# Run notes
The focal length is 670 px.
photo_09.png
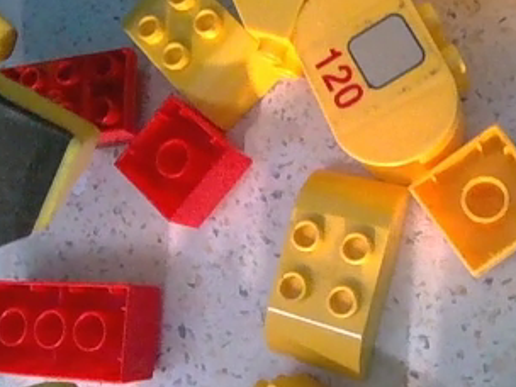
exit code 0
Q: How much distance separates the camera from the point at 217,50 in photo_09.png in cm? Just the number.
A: 22.9
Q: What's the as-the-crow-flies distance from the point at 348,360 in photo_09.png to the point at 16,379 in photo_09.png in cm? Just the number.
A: 13.5
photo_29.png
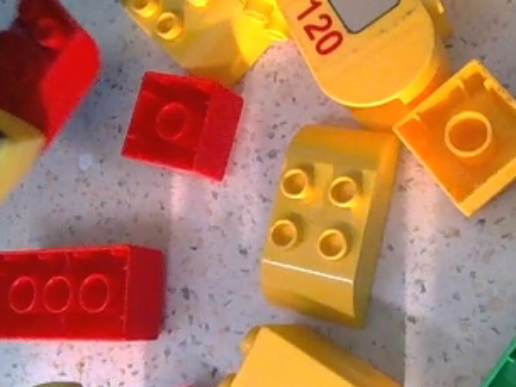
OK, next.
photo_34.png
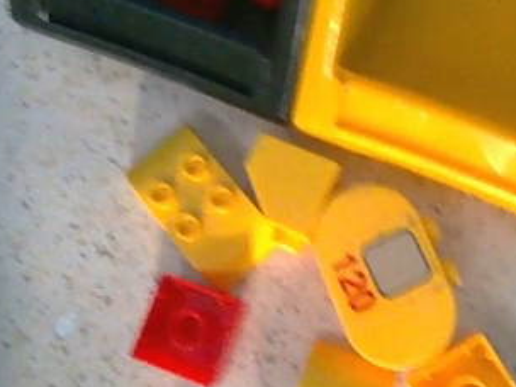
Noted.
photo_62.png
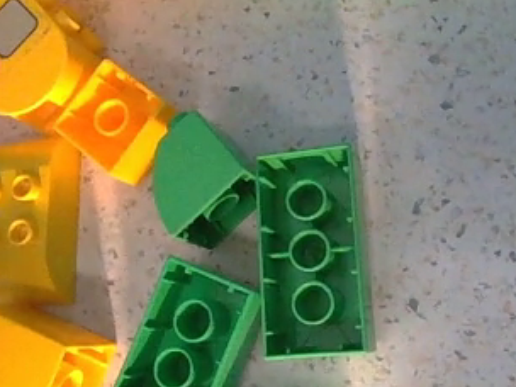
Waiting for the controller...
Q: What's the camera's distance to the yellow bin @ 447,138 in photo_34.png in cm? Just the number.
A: 21.8
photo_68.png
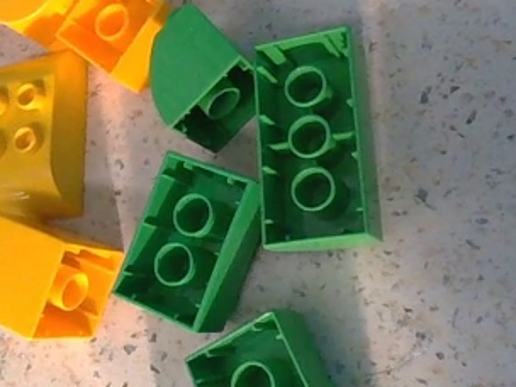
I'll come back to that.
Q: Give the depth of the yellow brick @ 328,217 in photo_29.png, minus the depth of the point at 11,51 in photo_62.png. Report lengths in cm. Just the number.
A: -4.2
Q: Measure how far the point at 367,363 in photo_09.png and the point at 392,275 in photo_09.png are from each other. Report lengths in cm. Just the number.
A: 2.9
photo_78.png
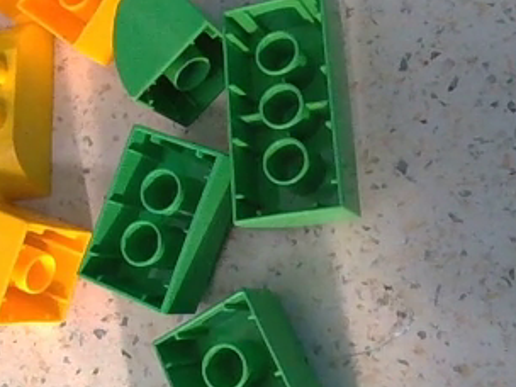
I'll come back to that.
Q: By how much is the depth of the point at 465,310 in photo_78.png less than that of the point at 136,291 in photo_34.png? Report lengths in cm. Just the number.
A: 9.2
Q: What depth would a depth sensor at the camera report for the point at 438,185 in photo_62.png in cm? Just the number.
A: 21.7
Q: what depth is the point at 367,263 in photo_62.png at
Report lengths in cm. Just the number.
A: 20.9
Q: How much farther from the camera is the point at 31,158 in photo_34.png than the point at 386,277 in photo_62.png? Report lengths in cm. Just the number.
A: 7.0
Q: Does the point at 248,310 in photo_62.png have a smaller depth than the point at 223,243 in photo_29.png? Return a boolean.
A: true
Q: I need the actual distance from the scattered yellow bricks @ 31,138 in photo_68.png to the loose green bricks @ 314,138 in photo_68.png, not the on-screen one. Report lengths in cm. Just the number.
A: 9.9
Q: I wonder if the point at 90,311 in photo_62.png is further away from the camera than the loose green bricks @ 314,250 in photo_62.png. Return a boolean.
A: true
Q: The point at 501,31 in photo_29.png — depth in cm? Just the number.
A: 20.7
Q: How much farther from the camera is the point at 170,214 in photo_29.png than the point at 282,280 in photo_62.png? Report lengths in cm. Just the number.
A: 3.8
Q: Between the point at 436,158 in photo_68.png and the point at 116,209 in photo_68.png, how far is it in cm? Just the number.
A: 11.5
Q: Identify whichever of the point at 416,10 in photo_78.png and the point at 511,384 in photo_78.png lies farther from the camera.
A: point at 416,10 in photo_78.png
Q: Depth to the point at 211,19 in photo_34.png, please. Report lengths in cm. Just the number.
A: 26.8
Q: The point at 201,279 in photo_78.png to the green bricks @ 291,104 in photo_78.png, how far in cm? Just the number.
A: 5.8
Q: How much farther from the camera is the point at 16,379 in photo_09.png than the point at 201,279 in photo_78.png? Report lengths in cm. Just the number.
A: 6.2
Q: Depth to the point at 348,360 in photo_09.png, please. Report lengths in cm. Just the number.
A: 19.9
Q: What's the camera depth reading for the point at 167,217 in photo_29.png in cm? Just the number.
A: 25.1
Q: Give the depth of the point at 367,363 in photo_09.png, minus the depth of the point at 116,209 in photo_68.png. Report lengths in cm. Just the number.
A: -3.6
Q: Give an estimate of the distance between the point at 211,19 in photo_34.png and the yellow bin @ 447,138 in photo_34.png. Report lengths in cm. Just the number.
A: 10.9
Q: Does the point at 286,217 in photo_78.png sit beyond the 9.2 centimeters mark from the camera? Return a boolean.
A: true
